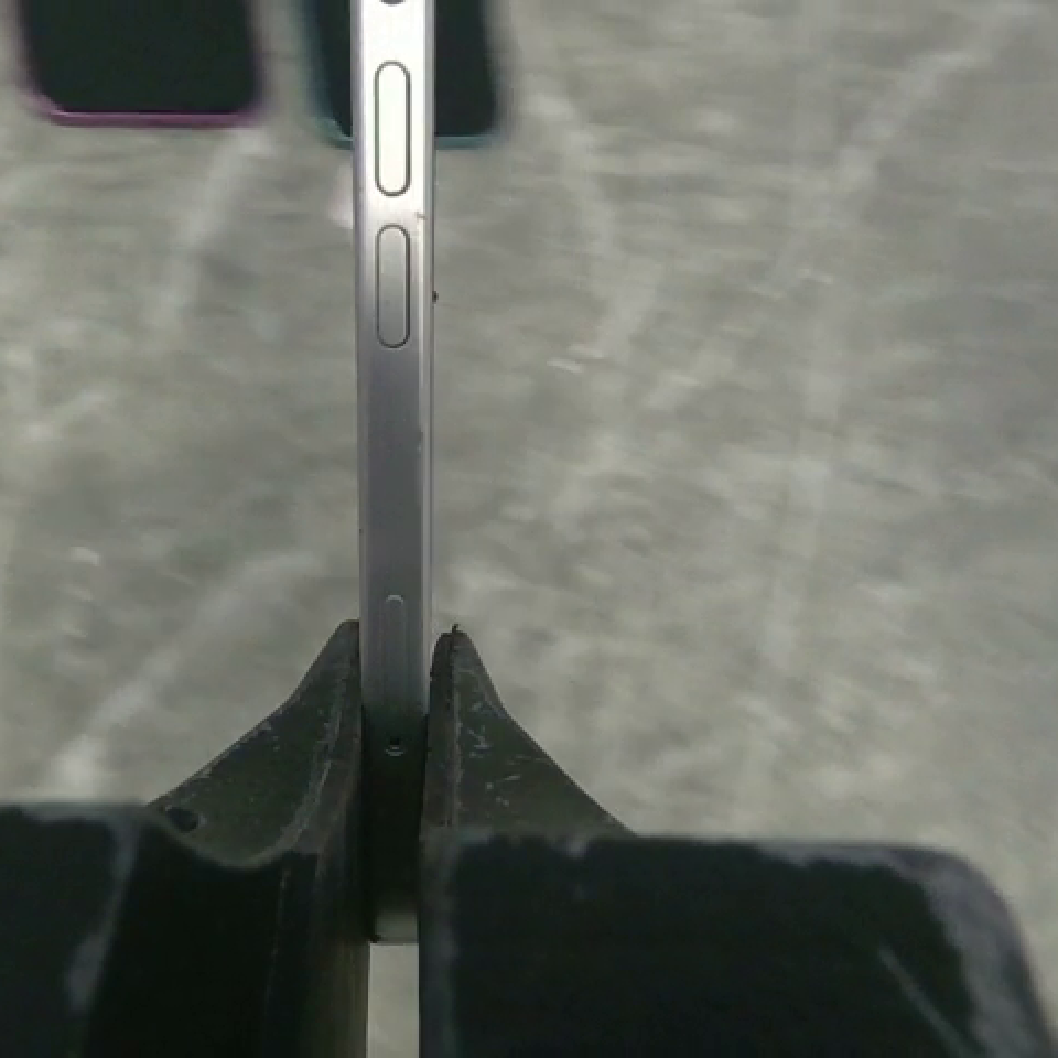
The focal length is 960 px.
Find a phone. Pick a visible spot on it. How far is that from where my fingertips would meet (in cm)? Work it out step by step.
Where the fingertips would meet: pixel (414, 647), depth ~ 14.9 cm
Phone: pixel (128, 60), depth ~ 26.7 cm
Forward = object depth - fingertip depth = 26.7 - 14.9 = 11.8 cm
Right of the fingertips ~ -8.6 cm
Down from the fingertips ~ -15.1 cm
Total distance = sqrt(forward**2 + right**2 + down**2) = sqrt(11.8**2 + (-8.6)**2 + (-15.1)**2) = 21.0 cm
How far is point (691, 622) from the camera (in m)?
0.367
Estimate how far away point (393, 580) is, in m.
0.112
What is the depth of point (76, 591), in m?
0.269
